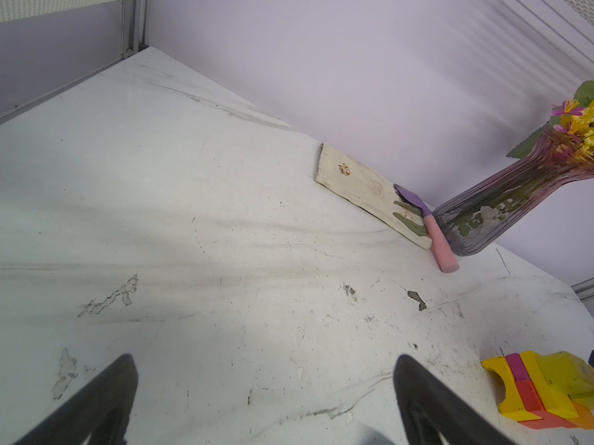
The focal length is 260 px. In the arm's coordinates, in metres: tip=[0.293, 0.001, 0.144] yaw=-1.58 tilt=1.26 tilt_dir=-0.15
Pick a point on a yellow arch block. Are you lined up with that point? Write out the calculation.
Yellow arch block: pixel (511, 407)
Spot straight below the gripper: (190, 428)
Error right in the image ≈ 0.364 m
Error up in the image ≈ 0.033 m
Image right, in the arm's axes = (cos(yaw), sin(yaw)) = (cos(-1.58), sin(-1.58)) = (-0.009, -1.000)
Image up, in the arm's axes = (-sin(yaw), cos(yaw)) = (1.000, -0.009)
Move = error right * image right + error up * image up = 0.364 * (-0.009, -1.000) + 0.033 * (1.000, -0.009) = (0.030, -0.364) m
New position = tip + move = (0.293, 0.001) + (0.030, -0.364) = (0.323, -0.363) m
Length of the move = sqrt(0.030^2 + (-0.364)^2) = 0.365 m
Lined up (within 0.02 m)? 0.365 >= 0.02, so no
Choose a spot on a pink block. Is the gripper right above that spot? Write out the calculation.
Pink block: pixel (516, 366)
Spot straight below the gripper: (190, 428)
Error right in the image ≈ 0.370 m
Error up in the image ≈ 0.068 m
Image right, in the arm's axes = (cos(yaw), sin(yaw)) = (cos(-1.58), sin(-1.58)) = (-0.009, -1.000)
Image up, in the arm's axes = (-sin(yaw), cos(yaw)) = (1.000, -0.009)
Move = error right * image right + error up * image up = 0.370 * (-0.009, -1.000) + 0.068 * (1.000, -0.009) = (0.065, -0.371) m
New position = tip + move = (0.293, 0.001) + (0.065, -0.371) = (0.358, -0.370) m
Length of the move = sqrt(0.065^2 + (-0.371)^2) = 0.377 m
Lined up (within 0.02 m)? 0.377 >= 0.02, so no
